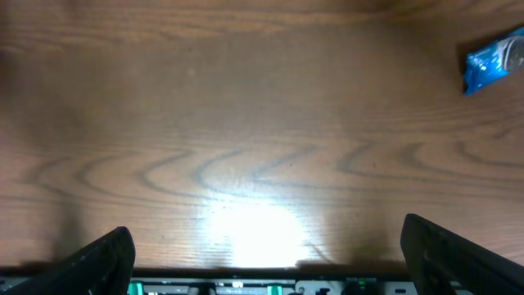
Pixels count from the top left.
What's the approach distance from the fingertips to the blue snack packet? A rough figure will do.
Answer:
~29 cm
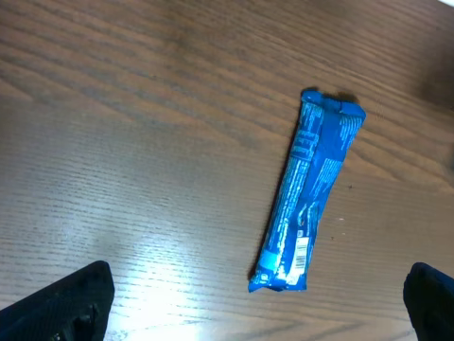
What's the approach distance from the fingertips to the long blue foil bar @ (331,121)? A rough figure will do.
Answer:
~19 cm
